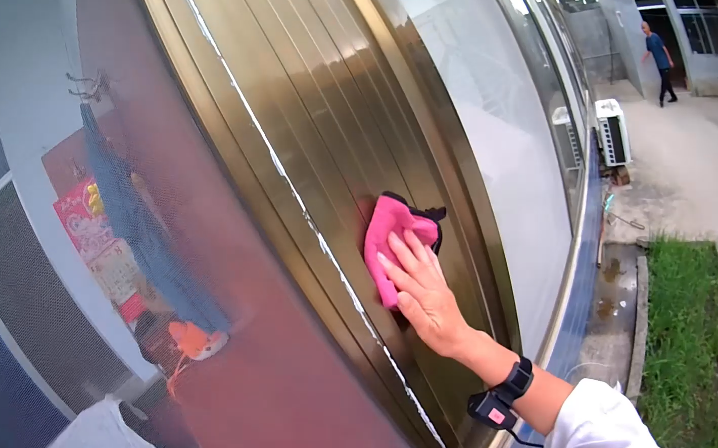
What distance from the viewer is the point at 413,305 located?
319 millimetres

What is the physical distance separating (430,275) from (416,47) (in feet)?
1.043

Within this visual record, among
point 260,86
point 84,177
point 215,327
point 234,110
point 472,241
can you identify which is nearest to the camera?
point 234,110

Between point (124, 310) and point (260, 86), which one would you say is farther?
point (124, 310)

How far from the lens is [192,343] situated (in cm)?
106.1

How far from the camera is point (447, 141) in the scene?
0.423m

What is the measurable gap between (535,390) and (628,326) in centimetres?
182.9

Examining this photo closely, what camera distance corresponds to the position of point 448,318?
325 millimetres

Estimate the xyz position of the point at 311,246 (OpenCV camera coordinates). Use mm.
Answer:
(-41, 20, 269)

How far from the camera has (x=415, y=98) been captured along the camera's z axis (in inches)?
15.88

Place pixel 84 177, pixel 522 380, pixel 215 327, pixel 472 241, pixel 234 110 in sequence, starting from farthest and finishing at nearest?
pixel 84 177 > pixel 215 327 > pixel 472 241 > pixel 522 380 > pixel 234 110

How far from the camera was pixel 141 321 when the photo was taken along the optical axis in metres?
1.096

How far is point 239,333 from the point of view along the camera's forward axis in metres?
1.121

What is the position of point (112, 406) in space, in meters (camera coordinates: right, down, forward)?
(-1.092, 0.790, 0.870)

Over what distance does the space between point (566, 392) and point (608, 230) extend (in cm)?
246.4

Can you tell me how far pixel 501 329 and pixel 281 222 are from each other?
47.0 cm

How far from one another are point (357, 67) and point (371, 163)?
0.124 metres

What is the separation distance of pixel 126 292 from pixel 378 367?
1.344 metres

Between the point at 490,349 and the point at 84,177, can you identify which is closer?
the point at 490,349

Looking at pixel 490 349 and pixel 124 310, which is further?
pixel 124 310

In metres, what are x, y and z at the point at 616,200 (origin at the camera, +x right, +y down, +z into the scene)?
(2.550, -0.292, 2.299)

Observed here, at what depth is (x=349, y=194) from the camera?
33.7cm

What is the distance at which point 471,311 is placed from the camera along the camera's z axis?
50.8 cm
